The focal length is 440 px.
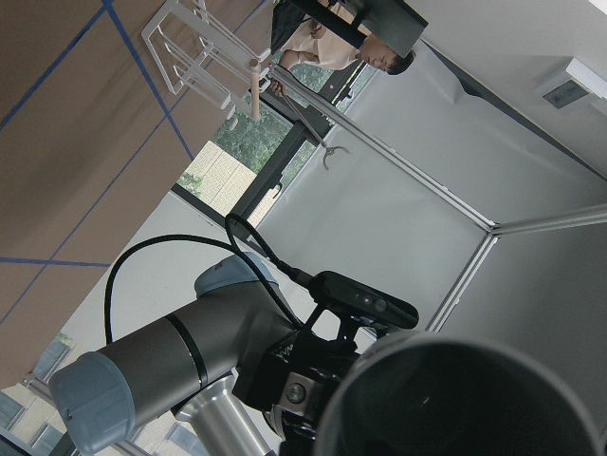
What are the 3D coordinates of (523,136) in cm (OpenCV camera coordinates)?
(146.0, -62.7, 293.7)

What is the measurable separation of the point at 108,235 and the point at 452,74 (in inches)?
100.77

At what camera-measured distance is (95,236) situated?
3.426 feet

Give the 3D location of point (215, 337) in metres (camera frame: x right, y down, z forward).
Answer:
(-0.082, 0.099, 0.408)

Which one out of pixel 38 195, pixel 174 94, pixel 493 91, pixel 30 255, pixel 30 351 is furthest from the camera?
pixel 493 91

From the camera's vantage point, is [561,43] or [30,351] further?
[561,43]

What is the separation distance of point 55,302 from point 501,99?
9.394 feet

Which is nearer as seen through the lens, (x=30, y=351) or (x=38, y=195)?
(x=38, y=195)

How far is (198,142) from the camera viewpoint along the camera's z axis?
50.86 inches

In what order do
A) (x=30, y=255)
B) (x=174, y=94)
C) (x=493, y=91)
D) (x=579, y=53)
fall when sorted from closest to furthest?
1. (x=30, y=255)
2. (x=174, y=94)
3. (x=579, y=53)
4. (x=493, y=91)

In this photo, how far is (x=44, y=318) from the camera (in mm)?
1086

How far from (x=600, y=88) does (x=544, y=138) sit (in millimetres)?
703

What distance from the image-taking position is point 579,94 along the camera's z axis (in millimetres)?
2332

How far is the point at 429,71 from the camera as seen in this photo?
291.4 cm

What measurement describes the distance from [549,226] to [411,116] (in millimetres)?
1912

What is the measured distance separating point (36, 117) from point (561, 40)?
247.2 cm

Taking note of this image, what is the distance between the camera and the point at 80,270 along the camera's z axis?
3.595ft

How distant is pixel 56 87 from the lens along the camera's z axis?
58.2 centimetres

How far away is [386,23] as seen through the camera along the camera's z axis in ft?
3.541

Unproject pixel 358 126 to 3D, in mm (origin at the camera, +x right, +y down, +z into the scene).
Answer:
(171, -328, 1396)

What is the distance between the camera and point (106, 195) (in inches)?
37.35

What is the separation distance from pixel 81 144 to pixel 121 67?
0.476 feet
